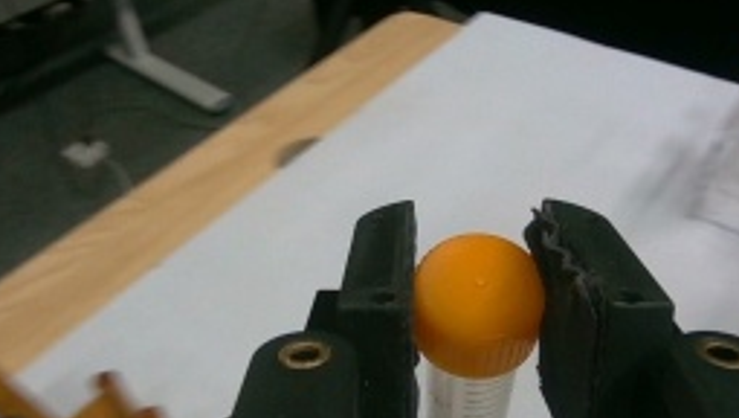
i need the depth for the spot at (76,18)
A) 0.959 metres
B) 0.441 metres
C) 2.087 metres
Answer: C)
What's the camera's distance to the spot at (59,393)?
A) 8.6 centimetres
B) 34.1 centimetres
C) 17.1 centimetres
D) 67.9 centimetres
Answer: B)
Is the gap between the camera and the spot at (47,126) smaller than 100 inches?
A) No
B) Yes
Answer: B)
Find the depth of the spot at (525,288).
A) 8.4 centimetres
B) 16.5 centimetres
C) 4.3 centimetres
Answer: A)
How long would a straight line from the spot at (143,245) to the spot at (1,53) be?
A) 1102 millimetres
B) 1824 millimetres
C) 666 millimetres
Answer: B)
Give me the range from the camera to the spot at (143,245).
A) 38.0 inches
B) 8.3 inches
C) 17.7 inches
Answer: C)
